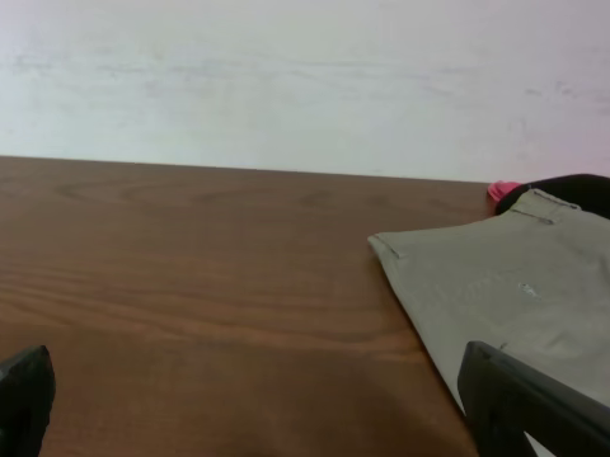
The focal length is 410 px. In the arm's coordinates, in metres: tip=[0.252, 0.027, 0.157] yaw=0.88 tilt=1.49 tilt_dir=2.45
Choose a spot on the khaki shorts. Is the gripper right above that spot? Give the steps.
Khaki shorts: pixel (536, 292)
Going straight down, the gripper lands: below the picture
Gap right in the picture ≈ 0.230 m
Gap up in the picture ≈ 0.205 m
Picture right, in the arm's axes = (cos(yaw), sin(yaw)) = (cos(0.88), sin(0.88)) = (0.637, 0.771)
Picture up, in the arm's axes = (-sin(yaw), cos(yaw)) = (-0.771, 0.637)
Move = gap right · picture right + gap up · picture up = 0.230 · (0.637, 0.771) + 0.205 · (-0.771, 0.637) = (-0.012, 0.308) m
Target = tip + move = (0.252, 0.027) + (-0.012, 0.308) = (0.240, 0.335) m
Distance to move = √((-0.012)² + 0.308²) = 0.308 m
Lined up (within 0.02 m)? 0.308 ≥ 0.02, so no
